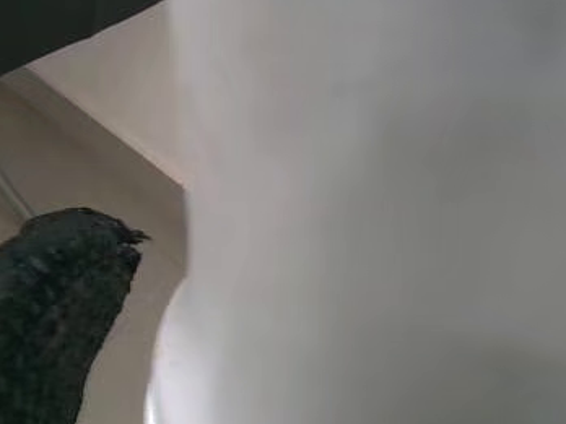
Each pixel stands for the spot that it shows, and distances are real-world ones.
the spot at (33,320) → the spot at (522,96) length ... 52mm
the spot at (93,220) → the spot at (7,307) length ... 23mm
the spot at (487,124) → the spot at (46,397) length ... 53mm
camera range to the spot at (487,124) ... 47mm
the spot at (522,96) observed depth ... 46mm
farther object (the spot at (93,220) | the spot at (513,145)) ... the spot at (93,220)
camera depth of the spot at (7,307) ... 67mm
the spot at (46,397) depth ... 70mm
